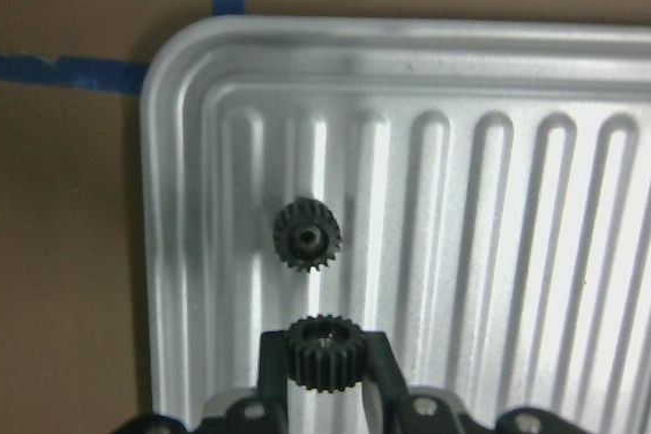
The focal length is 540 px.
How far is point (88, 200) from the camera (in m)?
0.180
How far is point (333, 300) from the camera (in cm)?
18.7
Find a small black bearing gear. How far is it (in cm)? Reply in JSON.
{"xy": [326, 345], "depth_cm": 13.9}
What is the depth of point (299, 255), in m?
0.170
